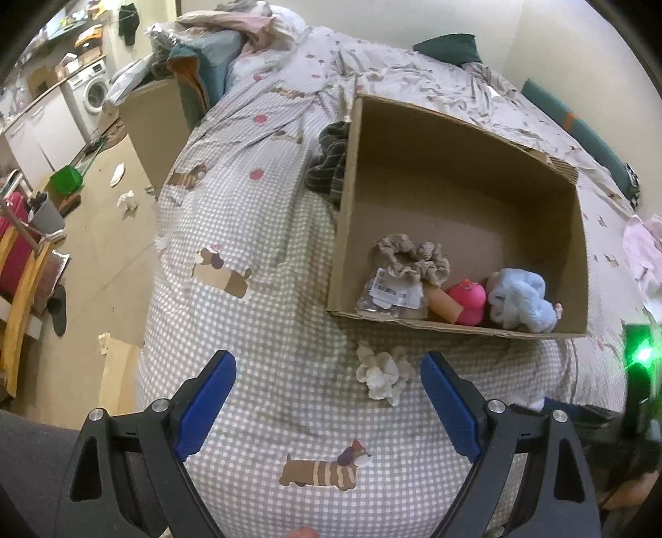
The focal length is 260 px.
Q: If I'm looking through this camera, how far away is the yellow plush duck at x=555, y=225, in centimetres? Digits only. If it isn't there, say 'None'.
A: None
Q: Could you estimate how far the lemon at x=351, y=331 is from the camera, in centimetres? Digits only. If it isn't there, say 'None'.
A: None
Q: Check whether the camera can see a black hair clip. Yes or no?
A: no
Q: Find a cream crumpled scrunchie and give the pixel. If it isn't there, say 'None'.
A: x=383, y=373
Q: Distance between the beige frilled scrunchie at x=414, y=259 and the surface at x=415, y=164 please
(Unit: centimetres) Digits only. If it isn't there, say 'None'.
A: 11.3
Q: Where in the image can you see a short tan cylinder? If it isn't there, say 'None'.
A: x=443, y=306
